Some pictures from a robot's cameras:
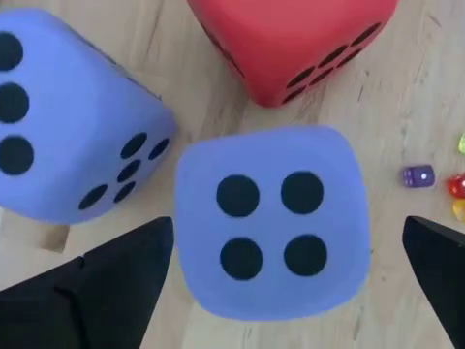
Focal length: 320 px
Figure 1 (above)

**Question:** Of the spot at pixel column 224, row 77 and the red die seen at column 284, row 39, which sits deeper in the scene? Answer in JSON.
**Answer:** {"estimate": "spot at pixel column 224, row 77"}

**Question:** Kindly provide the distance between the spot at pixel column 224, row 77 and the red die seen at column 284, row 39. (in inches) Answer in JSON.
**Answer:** {"estimate_in": 3.3}

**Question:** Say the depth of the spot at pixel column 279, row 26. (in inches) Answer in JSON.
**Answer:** {"estimate_in": 4.9}

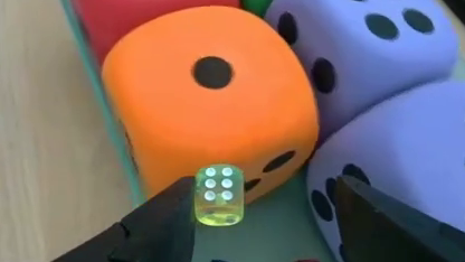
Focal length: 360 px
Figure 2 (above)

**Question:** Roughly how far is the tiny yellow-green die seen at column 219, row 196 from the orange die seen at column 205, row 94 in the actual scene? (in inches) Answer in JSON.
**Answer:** {"estimate_in": 2.0}

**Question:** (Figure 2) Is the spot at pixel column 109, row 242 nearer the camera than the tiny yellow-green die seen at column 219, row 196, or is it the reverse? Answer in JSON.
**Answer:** {"estimate": "spot at pixel column 109, row 242"}

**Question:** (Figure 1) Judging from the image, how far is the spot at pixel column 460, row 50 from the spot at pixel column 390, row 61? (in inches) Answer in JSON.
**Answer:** {"estimate_in": 1.8}

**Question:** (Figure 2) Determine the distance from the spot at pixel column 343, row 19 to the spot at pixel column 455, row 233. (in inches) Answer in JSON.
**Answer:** {"estimate_in": 4.9}

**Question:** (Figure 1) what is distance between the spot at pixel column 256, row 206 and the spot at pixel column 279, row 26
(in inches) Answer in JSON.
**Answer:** {"estimate_in": 2.8}

